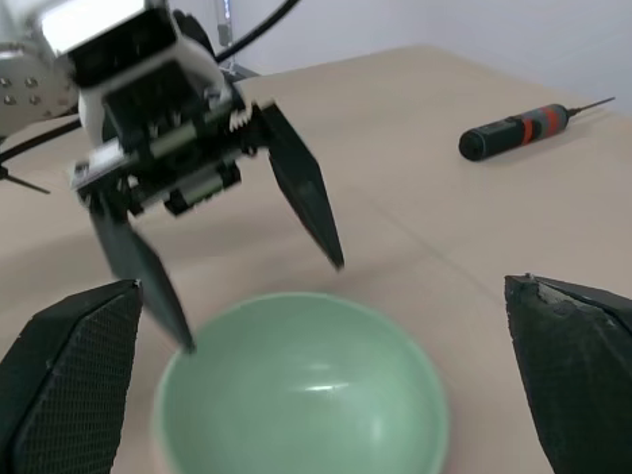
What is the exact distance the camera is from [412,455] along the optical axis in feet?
0.854

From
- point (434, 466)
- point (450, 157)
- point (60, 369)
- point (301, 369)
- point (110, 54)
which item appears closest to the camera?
point (60, 369)

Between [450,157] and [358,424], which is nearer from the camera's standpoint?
[358,424]

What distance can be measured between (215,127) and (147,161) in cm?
3.1

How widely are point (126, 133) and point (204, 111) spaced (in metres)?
0.032

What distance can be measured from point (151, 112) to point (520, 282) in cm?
15.2

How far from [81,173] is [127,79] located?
0.136 feet

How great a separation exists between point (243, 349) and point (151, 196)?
11.6 centimetres

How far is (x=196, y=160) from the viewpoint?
0.729ft

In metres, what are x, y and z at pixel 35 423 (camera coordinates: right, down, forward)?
(-0.032, 0.021, 0.058)

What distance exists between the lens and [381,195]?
1.707 feet

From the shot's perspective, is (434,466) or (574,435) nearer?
(574,435)

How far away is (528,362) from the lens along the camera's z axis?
0.312 ft

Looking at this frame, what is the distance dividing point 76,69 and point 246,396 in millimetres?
197

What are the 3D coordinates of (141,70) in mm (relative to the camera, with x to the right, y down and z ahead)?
(-64, -61, 190)

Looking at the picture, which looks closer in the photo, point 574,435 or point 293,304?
point 574,435

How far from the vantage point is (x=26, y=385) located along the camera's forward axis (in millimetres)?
61

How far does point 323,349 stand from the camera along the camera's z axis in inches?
12.22

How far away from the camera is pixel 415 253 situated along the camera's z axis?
0.446 meters

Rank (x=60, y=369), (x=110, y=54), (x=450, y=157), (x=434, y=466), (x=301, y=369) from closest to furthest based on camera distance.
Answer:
(x=60, y=369), (x=110, y=54), (x=434, y=466), (x=301, y=369), (x=450, y=157)

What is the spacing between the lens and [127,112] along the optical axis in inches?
7.71

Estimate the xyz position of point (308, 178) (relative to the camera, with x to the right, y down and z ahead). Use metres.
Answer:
(-0.003, -0.024, 0.221)

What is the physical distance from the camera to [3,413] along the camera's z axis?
0.189ft
